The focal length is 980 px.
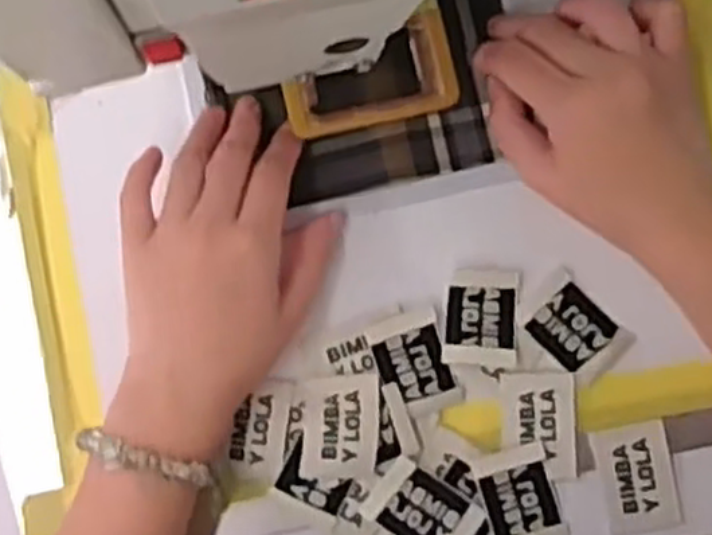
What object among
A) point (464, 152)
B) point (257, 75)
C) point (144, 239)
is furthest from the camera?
point (464, 152)

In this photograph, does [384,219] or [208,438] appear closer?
[208,438]

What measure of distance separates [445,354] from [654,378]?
3.83 inches

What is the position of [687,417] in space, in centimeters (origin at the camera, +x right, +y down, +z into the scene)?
(15.3, 6.9, 46.1)

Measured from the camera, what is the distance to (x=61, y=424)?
18.13 inches

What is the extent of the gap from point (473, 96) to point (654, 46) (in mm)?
87

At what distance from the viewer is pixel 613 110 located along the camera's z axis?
16.76 inches

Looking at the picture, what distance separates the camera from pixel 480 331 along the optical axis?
0.466m

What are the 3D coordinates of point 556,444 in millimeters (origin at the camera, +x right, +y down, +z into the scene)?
(93, 82, 461)

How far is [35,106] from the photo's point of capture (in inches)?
18.86

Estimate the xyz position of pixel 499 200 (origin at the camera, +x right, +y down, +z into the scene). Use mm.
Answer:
(68, -32, 472)

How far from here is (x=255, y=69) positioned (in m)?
0.389

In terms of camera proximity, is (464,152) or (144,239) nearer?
(144,239)

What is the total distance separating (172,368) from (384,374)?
0.101 metres

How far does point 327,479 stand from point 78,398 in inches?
4.93

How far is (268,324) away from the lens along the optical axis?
0.433 m

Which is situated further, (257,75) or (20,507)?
(20,507)

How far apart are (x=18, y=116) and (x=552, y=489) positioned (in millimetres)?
316

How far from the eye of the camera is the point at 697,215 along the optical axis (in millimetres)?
429

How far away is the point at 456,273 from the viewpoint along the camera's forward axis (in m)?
0.467

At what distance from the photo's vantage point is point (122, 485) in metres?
0.403

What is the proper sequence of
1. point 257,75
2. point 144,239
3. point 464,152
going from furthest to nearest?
point 464,152 > point 144,239 > point 257,75

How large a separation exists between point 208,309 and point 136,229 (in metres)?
0.052
